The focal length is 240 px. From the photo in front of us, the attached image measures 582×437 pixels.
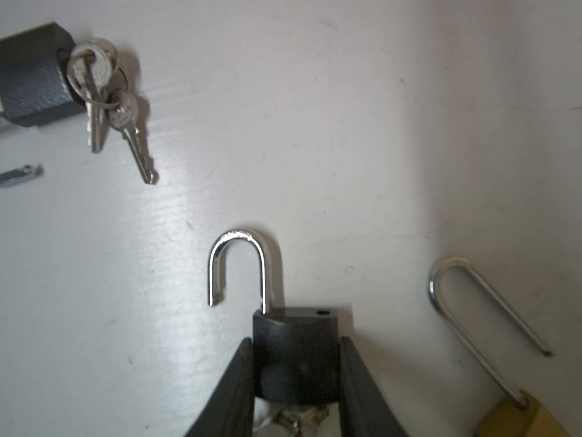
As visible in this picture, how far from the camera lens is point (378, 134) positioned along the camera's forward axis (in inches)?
3.96

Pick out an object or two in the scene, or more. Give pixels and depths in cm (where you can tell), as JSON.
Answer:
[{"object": "key ring", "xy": [101, 86]}, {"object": "black padlock", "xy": [294, 363], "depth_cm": 8.7}]

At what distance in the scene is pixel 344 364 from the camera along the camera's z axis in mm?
80

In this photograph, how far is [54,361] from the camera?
0.106 metres

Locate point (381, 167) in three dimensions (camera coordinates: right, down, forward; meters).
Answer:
(0.038, -0.020, 0.100)

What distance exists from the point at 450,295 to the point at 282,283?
68 millimetres

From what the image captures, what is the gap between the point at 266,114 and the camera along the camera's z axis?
10.4 centimetres

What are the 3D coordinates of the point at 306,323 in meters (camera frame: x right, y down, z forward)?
(0.006, 0.034, 0.087)

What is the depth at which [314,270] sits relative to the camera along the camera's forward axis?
10.0cm

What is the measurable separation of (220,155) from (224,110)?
18mm

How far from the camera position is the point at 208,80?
10.6 centimetres

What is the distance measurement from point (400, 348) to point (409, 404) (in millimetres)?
20

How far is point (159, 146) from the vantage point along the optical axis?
0.348 ft

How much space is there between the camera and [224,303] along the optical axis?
102mm

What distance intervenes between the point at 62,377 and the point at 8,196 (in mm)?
76
